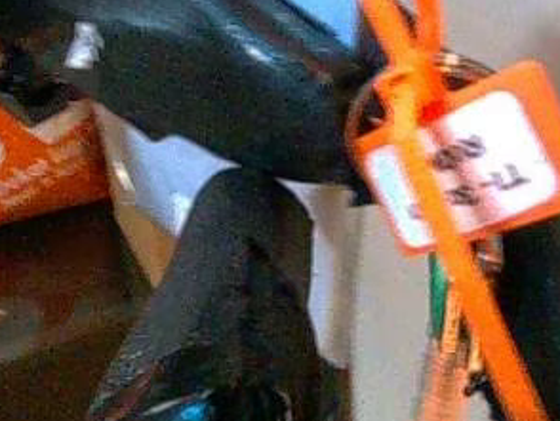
Which one is farther, camera-wise: the orange tag at (471, 162) or the point at (98, 35)?
Options: the orange tag at (471, 162) | the point at (98, 35)
the point at (98, 35)
Taking depth into account, what's the distance between the orange tag at (471, 162) and the point at (98, 35)?
Options: 0.7 inches | 2.0 inches | 1.1 inches | 3.4 inches
2.0 inches
Which object lies further away from the lens, the point at (332, 100) or the point at (79, 204)?
Options: the point at (79, 204) | the point at (332, 100)
the point at (79, 204)
what depth is the point at (372, 140) at
Options: 2.9 inches | 1.6 inches | 0.9 inches
2.9 inches
Estimate the distance that separates the point at (494, 248) and the point at (199, 18).
Options: 1.6 inches | 0.8 inches
1.6 inches
